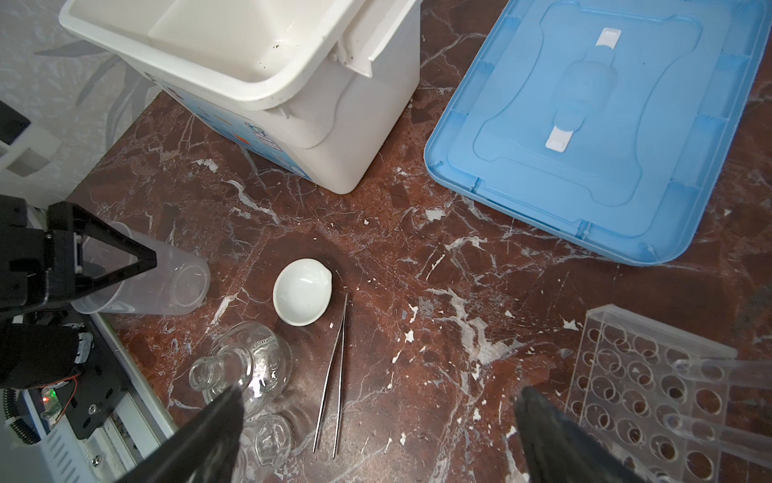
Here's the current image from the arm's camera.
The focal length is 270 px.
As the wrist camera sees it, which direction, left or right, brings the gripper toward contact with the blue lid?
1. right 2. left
1. right
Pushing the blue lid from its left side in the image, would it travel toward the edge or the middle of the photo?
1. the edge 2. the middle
1. the edge
